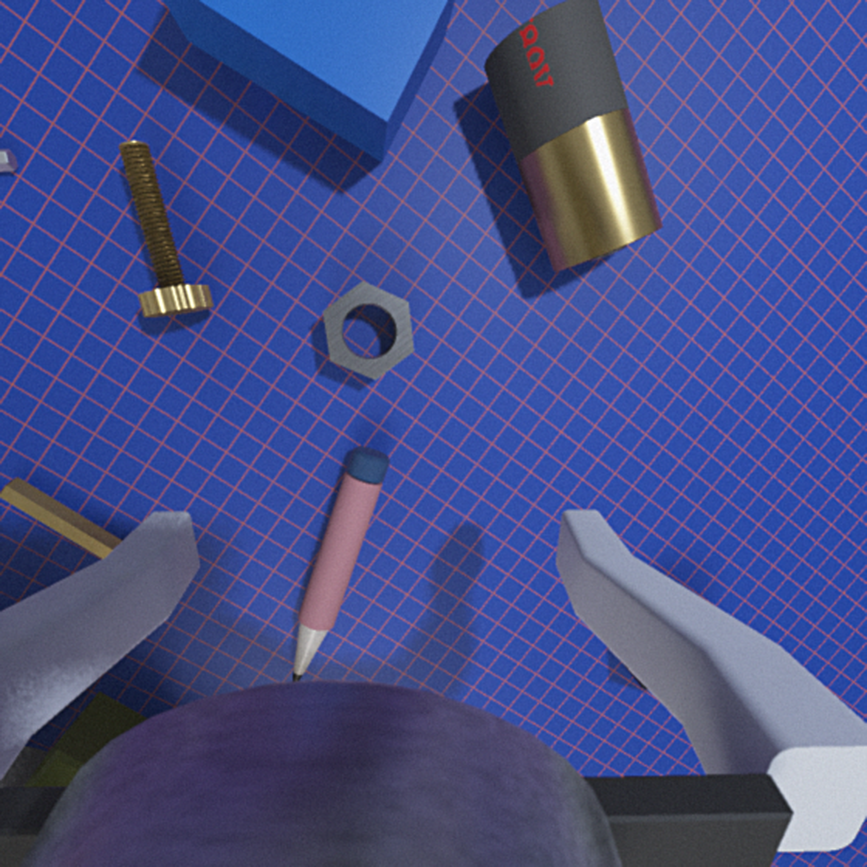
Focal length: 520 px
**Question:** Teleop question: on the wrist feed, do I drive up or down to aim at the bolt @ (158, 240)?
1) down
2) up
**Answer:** 2

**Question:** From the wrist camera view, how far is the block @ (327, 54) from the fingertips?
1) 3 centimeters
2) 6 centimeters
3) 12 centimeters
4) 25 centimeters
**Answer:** 3

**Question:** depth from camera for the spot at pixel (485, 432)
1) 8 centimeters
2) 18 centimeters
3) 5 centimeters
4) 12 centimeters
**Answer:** 2

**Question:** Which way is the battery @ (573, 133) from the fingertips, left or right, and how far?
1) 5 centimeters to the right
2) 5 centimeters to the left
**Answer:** 1

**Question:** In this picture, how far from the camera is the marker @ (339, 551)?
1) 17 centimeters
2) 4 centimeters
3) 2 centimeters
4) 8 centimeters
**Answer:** 1

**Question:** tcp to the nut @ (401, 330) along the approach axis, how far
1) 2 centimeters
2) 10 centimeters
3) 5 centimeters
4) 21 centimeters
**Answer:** 3

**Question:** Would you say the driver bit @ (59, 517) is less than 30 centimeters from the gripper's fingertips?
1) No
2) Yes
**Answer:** 2

